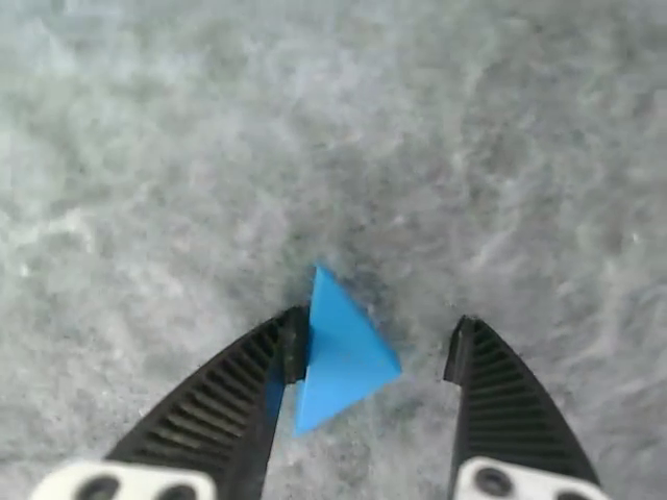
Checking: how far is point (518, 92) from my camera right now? 10.3 cm
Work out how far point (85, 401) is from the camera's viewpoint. 12.8 cm
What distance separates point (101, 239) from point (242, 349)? 4.4 cm
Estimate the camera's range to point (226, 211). 11.2 cm
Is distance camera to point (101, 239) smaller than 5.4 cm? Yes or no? no
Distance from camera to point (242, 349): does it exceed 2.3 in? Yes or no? yes
